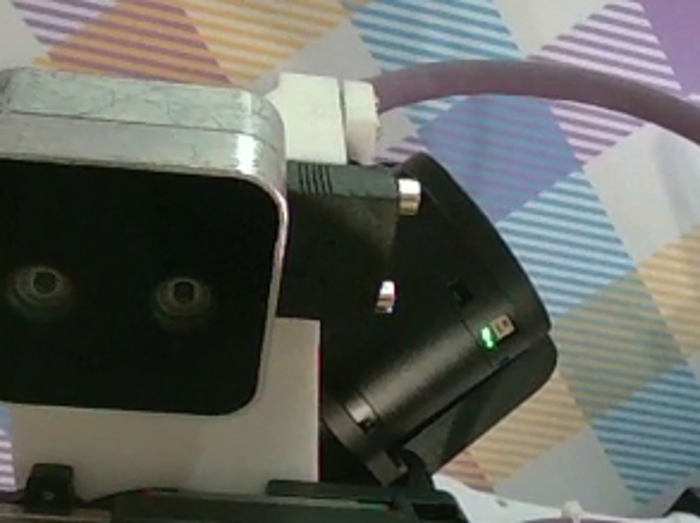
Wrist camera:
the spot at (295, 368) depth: 5.8 in
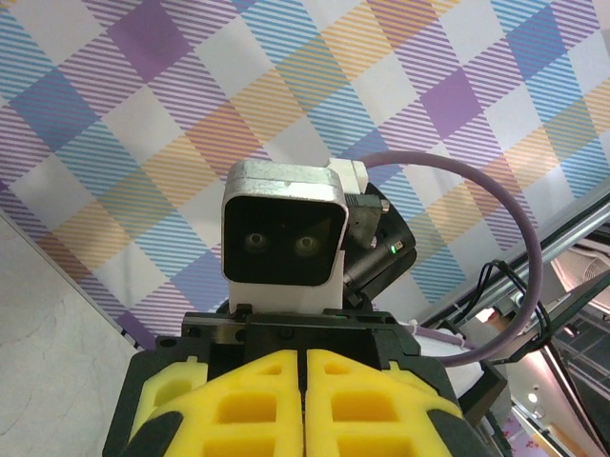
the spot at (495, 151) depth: 26.9 in
